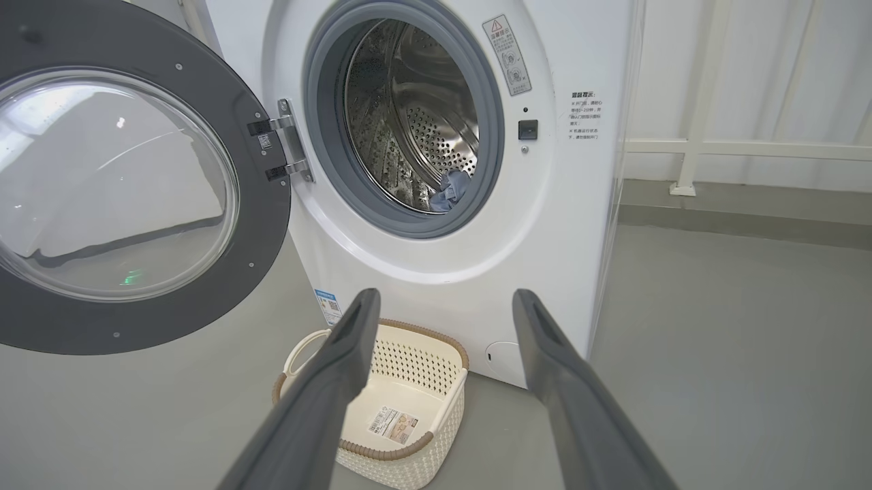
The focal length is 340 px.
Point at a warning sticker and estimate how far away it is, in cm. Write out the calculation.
Location: (395, 424)
Endpoints: (375, 416), (413, 432)
Apparent size = √((413 - 375)² + (432 - 416)²) = 41 px
True size ≈ 7.2 cm
Distance from the camera = focal length × true size / apparent size = 340 × 7.2 / 41 = 59.7 cm
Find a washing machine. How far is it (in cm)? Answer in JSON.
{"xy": [434, 90], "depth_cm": 70.3}
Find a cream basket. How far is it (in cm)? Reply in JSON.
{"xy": [419, 368], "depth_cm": 59.4}
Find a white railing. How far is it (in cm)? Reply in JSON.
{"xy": [691, 147], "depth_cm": 92.3}
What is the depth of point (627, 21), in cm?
27.6
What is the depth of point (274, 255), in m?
0.558
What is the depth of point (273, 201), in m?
0.532
